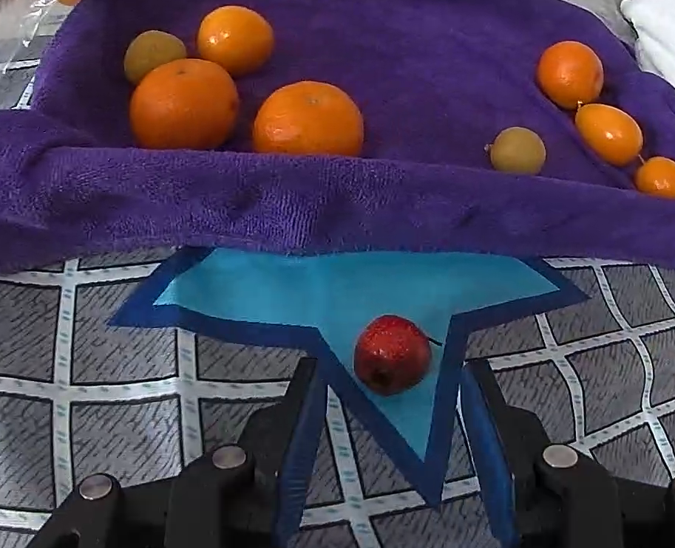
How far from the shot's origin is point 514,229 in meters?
0.159

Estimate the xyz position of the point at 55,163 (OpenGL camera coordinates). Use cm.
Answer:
(-8.1, 3.0, -10.9)

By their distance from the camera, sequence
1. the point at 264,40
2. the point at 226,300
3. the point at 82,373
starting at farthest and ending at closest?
the point at 264,40 → the point at 226,300 → the point at 82,373

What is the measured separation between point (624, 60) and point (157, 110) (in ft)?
0.989

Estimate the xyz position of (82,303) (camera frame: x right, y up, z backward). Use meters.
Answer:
(-0.083, -0.010, -0.131)

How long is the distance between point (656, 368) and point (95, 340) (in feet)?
0.698

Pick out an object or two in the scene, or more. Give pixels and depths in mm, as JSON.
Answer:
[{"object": "purple towel", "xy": [372, 201], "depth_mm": 140}, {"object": "red fruit", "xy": [392, 354], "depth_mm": 127}]

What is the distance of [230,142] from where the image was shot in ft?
0.540

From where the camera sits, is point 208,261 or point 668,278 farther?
point 668,278

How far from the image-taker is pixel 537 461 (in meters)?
0.073

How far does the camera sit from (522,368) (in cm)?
14.9

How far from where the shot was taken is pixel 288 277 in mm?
150

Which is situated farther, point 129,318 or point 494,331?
point 494,331

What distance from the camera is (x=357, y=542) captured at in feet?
0.359

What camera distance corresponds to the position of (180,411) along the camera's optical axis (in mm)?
120

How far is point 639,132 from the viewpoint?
201 millimetres

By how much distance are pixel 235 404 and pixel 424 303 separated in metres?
0.073

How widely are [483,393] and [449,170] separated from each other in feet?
0.245
